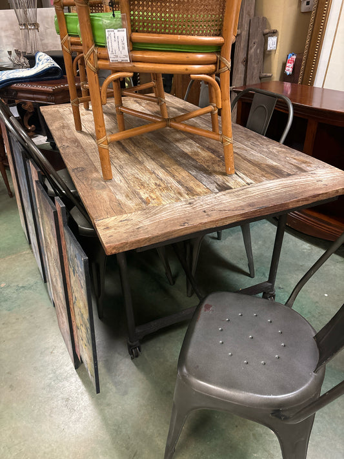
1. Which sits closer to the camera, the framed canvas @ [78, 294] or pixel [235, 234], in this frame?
The framed canvas @ [78, 294]
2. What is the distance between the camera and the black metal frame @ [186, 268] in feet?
Roughly 6.4ft
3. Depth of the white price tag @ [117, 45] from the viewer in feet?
Roughly 4.7ft
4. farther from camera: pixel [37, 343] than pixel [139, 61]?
Yes
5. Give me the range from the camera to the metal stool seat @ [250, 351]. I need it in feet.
Roughly 4.3ft
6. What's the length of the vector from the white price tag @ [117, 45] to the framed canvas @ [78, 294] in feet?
Roughly 2.4ft
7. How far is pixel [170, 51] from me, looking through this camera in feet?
Roughly 4.9ft
